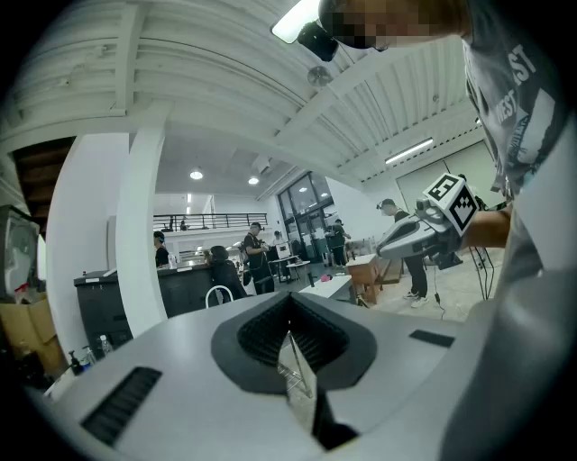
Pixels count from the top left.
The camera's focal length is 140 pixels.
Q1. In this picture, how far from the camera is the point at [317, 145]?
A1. Approximately 2.130 metres

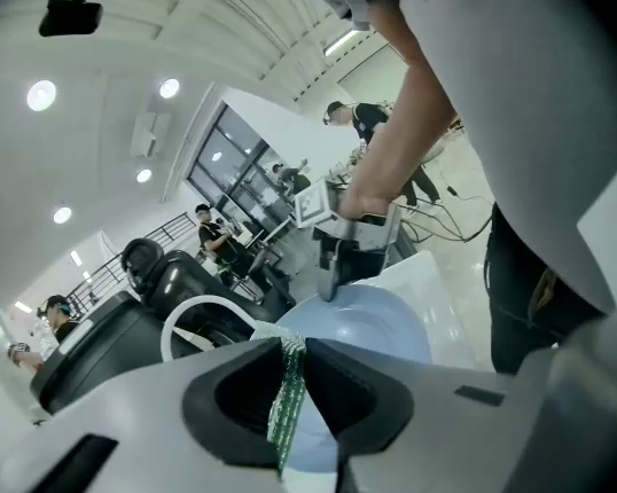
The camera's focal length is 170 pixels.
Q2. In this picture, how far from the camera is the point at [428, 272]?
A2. Approximately 0.398 metres

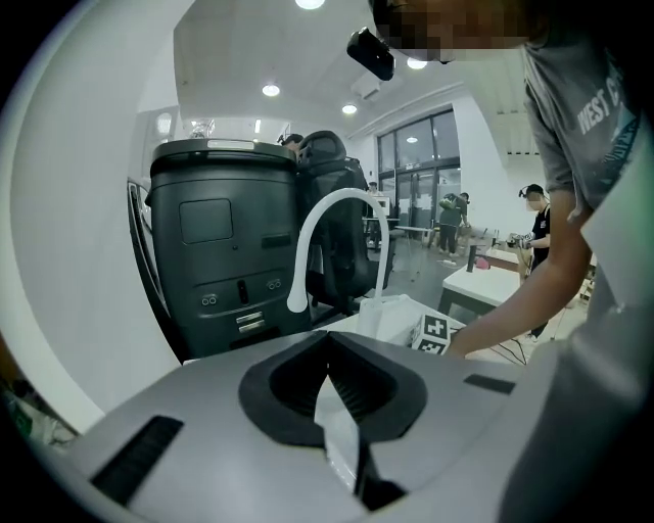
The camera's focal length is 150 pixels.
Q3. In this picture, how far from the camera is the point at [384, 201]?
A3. Approximately 3.165 metres

